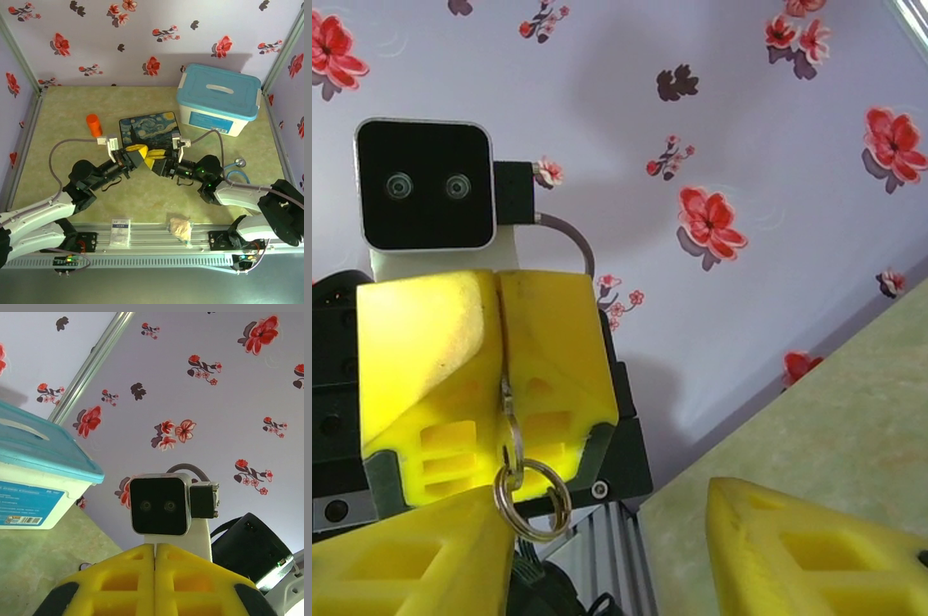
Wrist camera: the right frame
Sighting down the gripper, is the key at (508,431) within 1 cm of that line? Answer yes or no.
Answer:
no
